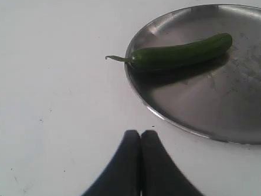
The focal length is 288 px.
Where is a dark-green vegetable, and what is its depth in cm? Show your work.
Pixel: (181, 52)
Edge pixels: (127, 64), (231, 44)
Apparent size = sqrt((231 - 127)^2 + (64 - 44)^2) = 106 px
Real size ≈ 13.9 cm
Depth = focal length * real size / apparent size = 288 * 13.9 / 106 = 37.8 cm
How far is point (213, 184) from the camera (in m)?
0.246
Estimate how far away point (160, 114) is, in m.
0.297
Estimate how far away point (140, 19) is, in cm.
47.7
